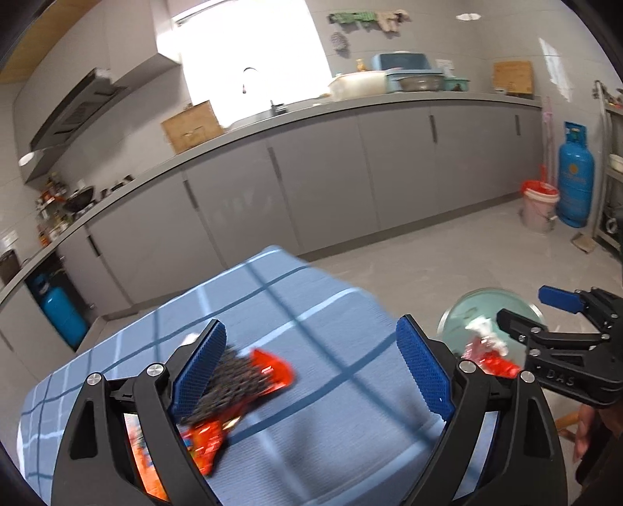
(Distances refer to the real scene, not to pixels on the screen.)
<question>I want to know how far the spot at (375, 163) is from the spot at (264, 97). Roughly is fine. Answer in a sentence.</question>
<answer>Going straight from the spot at (375, 163) to the spot at (264, 97) covers 86 centimeters.</answer>
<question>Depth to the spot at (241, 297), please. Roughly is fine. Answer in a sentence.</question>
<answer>Looking through the camera, the spot at (241, 297) is about 37 centimeters away.</answer>
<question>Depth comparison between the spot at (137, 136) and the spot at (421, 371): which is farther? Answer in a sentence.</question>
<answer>As for the spot at (137, 136) and the spot at (421, 371), the farther away is the spot at (137, 136).</answer>
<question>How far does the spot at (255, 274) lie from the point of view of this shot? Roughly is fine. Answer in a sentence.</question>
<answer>The spot at (255, 274) lies at roughly 42 centimeters from the camera.</answer>
